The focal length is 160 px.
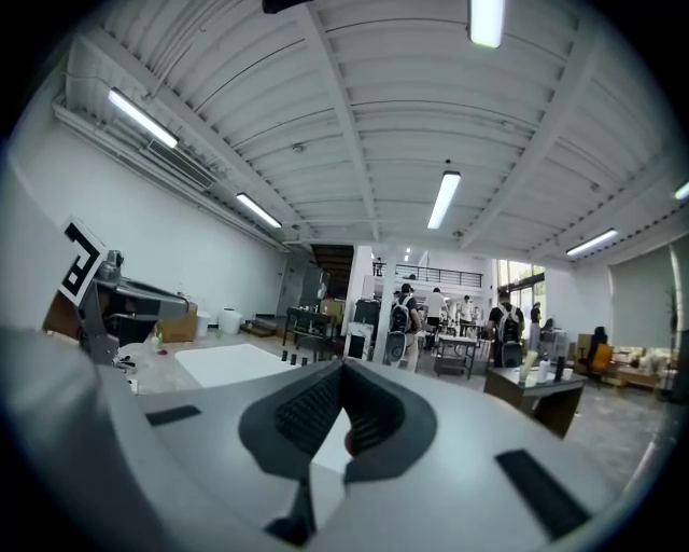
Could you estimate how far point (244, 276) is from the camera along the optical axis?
12.777 feet

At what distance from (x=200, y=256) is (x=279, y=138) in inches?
111.67

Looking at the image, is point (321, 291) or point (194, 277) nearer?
point (194, 277)

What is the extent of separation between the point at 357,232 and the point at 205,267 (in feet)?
11.589

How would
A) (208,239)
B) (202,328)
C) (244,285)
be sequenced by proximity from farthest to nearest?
(244,285), (208,239), (202,328)

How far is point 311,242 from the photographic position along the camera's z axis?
13.349 feet

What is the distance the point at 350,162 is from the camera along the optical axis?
1.815 metres

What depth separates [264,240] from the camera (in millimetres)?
4323

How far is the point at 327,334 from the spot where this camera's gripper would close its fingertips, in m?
3.536

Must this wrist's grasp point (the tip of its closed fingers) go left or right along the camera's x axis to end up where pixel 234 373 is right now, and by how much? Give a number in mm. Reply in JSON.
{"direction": "left", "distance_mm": 705}

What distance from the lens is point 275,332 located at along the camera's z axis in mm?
3865

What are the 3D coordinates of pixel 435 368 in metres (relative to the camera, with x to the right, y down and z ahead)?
(1.868, 1.846, 2.898)

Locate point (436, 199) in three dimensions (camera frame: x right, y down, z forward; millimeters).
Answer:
(1131, -988, 1759)

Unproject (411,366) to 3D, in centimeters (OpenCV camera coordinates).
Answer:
(107.5, 140.8, 236.6)

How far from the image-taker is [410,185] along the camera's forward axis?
79.59 inches

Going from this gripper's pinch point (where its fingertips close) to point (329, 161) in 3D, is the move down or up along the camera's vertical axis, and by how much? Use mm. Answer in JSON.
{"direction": "up", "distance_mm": 1582}

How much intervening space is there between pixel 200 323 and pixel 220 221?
88.18 inches

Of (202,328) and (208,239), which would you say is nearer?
(202,328)

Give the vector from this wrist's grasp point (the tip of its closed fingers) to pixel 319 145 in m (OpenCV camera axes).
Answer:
(-0.305, -1.639, 1.486)

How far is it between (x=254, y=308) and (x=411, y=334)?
4099 millimetres

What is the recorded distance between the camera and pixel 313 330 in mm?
3646

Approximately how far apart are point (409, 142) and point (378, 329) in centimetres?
311.7

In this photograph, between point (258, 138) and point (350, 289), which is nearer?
point (258, 138)

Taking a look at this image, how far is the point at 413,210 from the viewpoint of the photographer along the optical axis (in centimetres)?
256.7

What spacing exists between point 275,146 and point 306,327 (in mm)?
3503

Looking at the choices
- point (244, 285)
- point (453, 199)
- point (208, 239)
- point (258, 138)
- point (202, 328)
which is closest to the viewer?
point (258, 138)

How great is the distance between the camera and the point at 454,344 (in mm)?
2659
